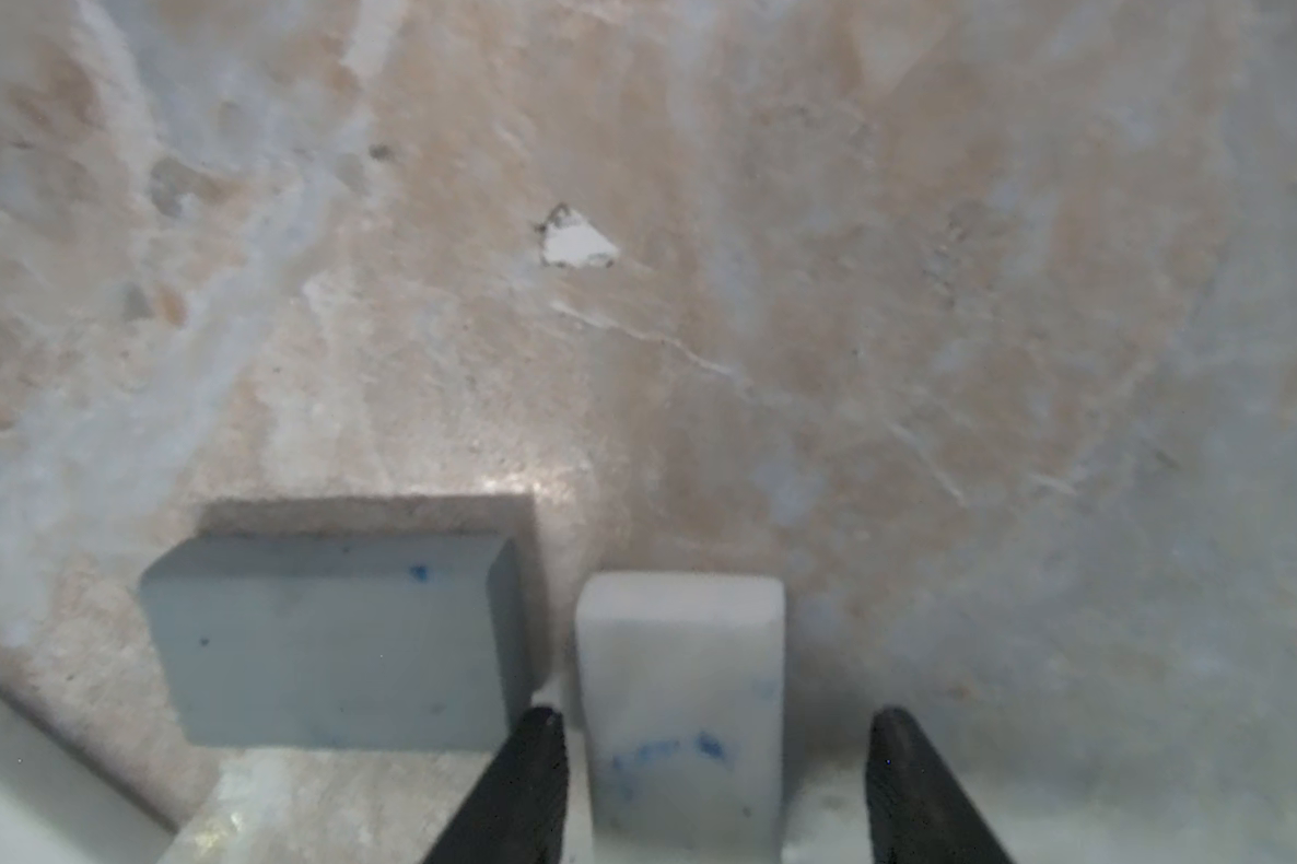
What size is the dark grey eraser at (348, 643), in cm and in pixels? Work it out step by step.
Physical size ≈ 4.5 cm
Edge pixels: (157, 645), (524, 642)
Apparent size = √((524 - 157)² + (645 - 642)²) = 367 px
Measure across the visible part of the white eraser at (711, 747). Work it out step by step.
Physical size ≈ 2.4 cm
Edge pixels: (589, 746), (782, 749)
Apparent size = √((782 - 589)² + (749 - 746)²) = 193 px
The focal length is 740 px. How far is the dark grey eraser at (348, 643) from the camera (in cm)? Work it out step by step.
Distance from the camera = focal length · physical size / apparent size = 740 · 4.5 / 367 = 9.1 cm
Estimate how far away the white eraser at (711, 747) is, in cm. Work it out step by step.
Distance from the camera = focal length · physical size / apparent size = 740 · 2.4 / 193 = 9.2 cm
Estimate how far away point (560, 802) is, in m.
0.091
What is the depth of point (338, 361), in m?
0.092
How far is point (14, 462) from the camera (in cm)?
9.9
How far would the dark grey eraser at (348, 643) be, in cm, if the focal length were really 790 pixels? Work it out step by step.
Distance from the camera = focal length · physical size / apparent size = 790 · 4.5 / 367 = 9.7 cm
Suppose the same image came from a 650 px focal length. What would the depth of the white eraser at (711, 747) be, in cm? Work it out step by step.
Distance from the camera = focal length · physical size / apparent size = 650 · 2.4 / 193 = 8.1 cm
